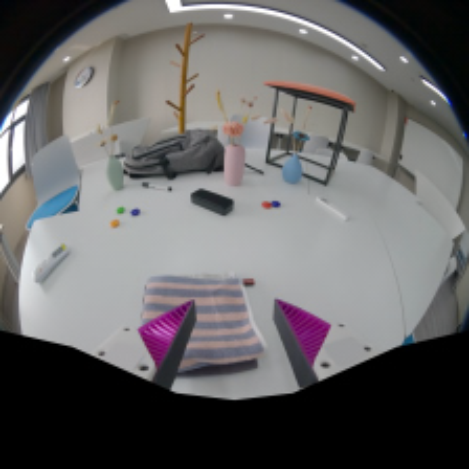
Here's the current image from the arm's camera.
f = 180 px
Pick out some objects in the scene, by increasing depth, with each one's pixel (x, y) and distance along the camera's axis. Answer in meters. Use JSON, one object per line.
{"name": "striped cloth", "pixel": [222, 333], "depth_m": 0.248}
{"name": "black case", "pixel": [218, 204], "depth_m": 0.512}
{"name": "green vase", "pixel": [114, 168], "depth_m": 0.560}
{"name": "pink vase", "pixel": [233, 155], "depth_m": 0.606}
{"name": "white marker", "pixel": [325, 204], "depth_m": 0.607}
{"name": "gray backpack", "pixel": [193, 149], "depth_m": 0.690}
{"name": "blue vase", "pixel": [292, 170], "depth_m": 0.710}

